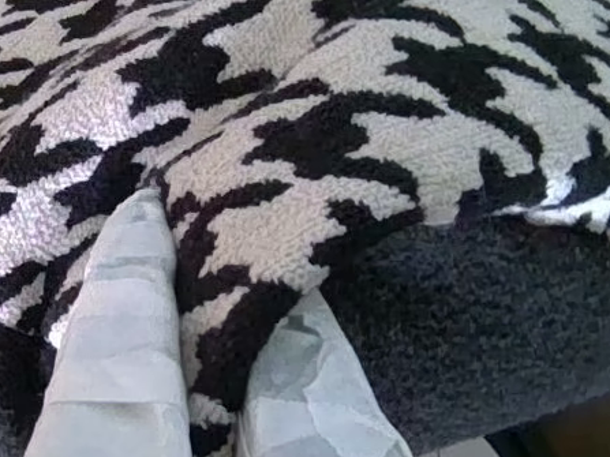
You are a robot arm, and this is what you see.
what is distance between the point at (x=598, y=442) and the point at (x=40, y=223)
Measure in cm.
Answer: 68.6 cm
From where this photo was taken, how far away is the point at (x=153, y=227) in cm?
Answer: It's 12.9 cm away.
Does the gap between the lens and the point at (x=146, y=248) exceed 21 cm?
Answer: no
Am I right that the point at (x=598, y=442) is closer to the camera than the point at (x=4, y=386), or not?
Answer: no
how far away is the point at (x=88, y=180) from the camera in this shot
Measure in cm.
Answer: Depth: 14.6 cm.
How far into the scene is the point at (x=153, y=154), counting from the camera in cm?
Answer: Maybe 15.0 cm.
